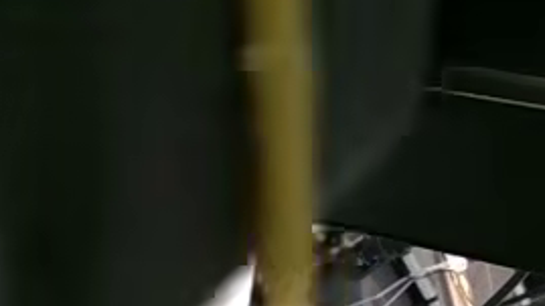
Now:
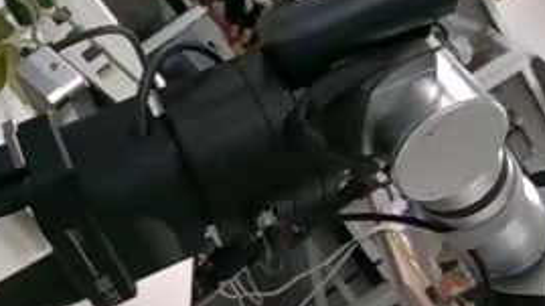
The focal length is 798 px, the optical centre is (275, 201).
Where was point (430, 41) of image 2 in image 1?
moved
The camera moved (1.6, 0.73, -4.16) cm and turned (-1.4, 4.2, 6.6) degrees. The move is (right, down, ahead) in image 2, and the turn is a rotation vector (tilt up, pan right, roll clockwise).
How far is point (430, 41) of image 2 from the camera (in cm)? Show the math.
Match in image 1: it moved, so can't triangulate
Depth: about 37.8 cm
